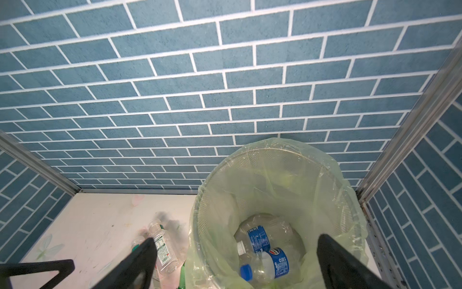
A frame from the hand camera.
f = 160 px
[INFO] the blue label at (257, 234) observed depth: 467 millimeters
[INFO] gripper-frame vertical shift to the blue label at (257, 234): 321 millimeters down
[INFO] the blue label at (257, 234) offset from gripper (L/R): 68 millimeters right
